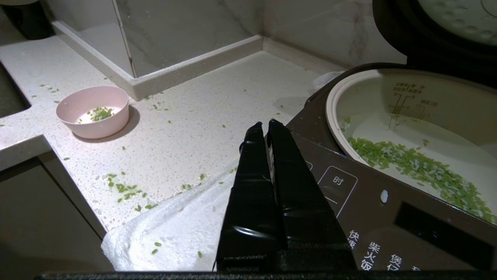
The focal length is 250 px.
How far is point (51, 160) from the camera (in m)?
0.487
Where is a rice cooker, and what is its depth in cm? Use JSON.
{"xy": [388, 202], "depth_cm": 13.9}
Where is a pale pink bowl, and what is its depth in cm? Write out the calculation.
Location: (97, 126)
Edges: (58, 118), (129, 107)
Size in the image = sqrt((129 - 58)^2 + (118 - 107)^2) = 72 px
Real size ≈ 11.9 cm
Distance from the camera = focal length * real size / size in the image = 250 * 11.9 / 72 = 41.3 cm
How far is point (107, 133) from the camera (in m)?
0.440
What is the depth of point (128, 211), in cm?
34.6
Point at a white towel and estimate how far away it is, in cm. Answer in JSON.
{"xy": [174, 225], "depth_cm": 32.6}
